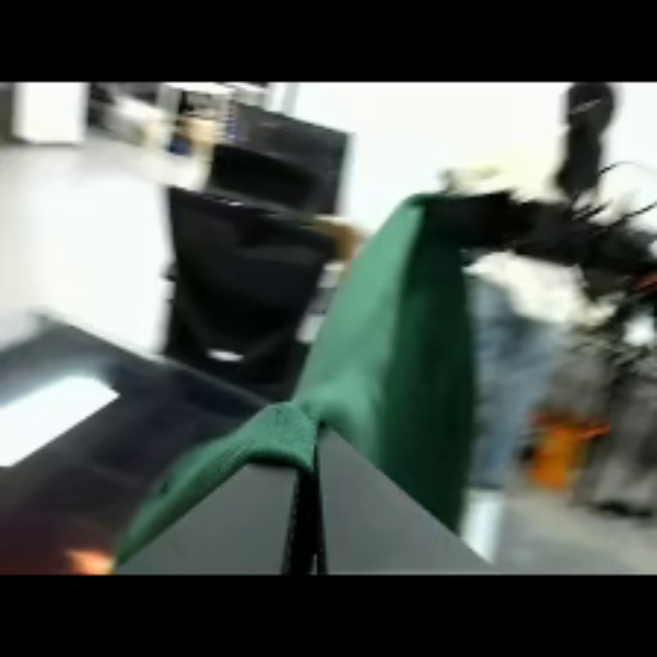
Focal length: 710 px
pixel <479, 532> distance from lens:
1160 mm
